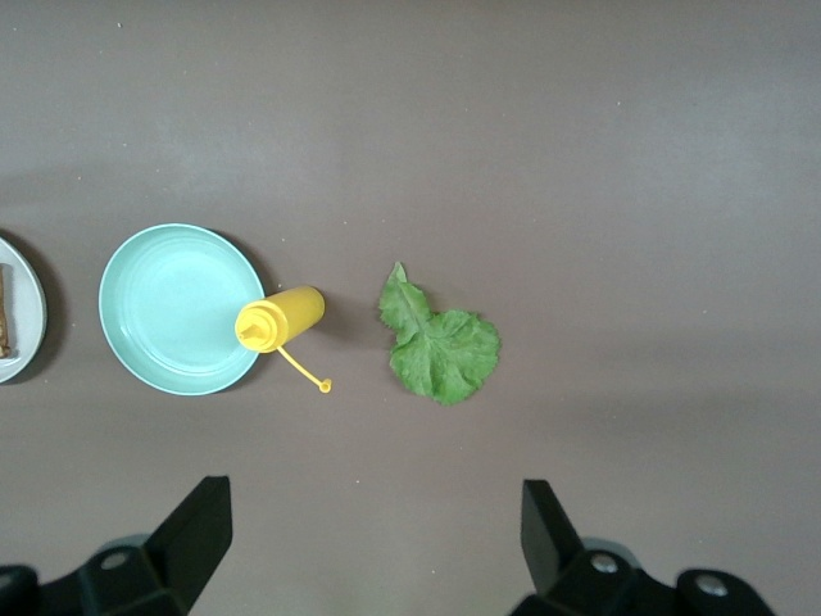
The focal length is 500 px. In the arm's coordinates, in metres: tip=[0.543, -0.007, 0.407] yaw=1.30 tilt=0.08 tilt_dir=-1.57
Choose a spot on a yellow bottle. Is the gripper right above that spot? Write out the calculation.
Yellow bottle: pixel (270, 321)
Going straight down, the gripper lands at: (428, 314)
Gap right in the image ≈ -0.130 m
Gap up in the image ≈ 0.016 m
Image right, in the arm's axes = (cos(yaw), sin(yaw)) = (cos(1.30), sin(1.30)) = (0.267, 0.964)
Image up, in the arm's axes = (-sin(yaw), cos(yaw)) = (-0.964, 0.267)
Move = gap right × image right + gap up × image up = -0.130 × (0.267, 0.964) + 0.016 × (-0.964, 0.267) = (-0.050, -0.121) m
Target = tip + move = (0.543, -0.007) + (-0.050, -0.121) = (0.493, -0.128) m
Length of the move = √((-0.050)² + (-0.121)²) = 0.131 m
Lined up (within 0.02 m)? 0.131 ≥ 0.02, so no
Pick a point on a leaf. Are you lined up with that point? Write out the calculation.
Leaf: pixel (445, 352)
Going straight down, the gripper lands at: (428, 314)
Gap right in the image ≈ 0.019 m
Gap up in the image ≈ -0.043 m
Image right, in the arm's axes = (cos(yaw), sin(yaw)) = (cos(1.30), sin(1.30)) = (0.267, 0.964)
Image up, in the arm's axes = (-sin(yaw), cos(yaw)) = (-0.964, 0.267)
Move = gap right × image right + gap up × image up = 0.019 × (0.267, 0.964) + (-0.043) × (-0.964, 0.267) = (0.047, 0.007) m
Target = tip + move = (0.543, -0.007) + (0.047, 0.007) = (0.590, 0.000) m
Length of the move = √(0.047² + 0.007²) = 0.048 m
Lined up (within 0.02 m)? 0.048 ≥ 0.02, so no
